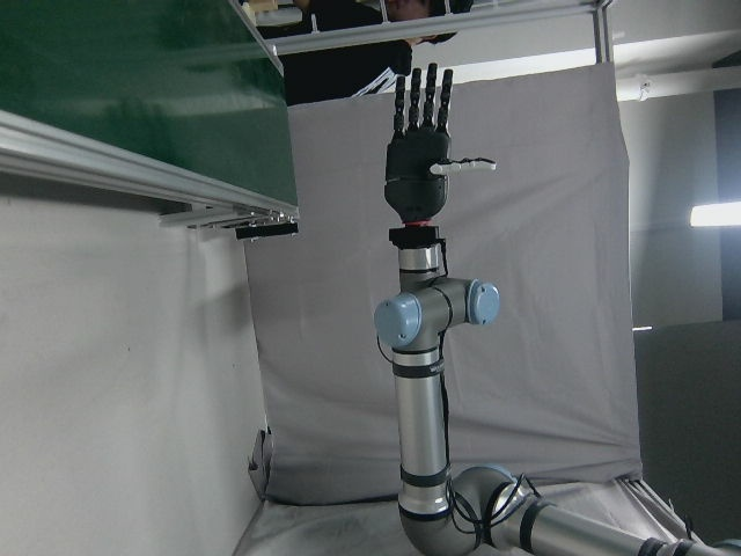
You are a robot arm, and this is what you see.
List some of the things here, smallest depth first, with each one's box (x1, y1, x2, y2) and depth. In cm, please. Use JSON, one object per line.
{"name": "metal frame", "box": [0, 111, 299, 227], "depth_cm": 28.2}
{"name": "gray fabric curtain", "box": [247, 65, 640, 504], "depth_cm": 132.5}

